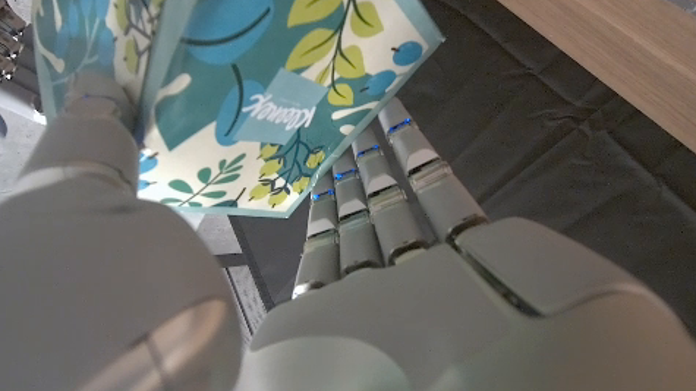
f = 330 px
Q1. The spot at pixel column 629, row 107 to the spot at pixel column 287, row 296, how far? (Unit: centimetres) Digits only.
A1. 75.4

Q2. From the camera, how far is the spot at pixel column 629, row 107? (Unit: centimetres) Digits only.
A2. 48.3

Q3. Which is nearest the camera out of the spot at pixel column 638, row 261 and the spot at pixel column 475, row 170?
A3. spot at pixel column 638, row 261

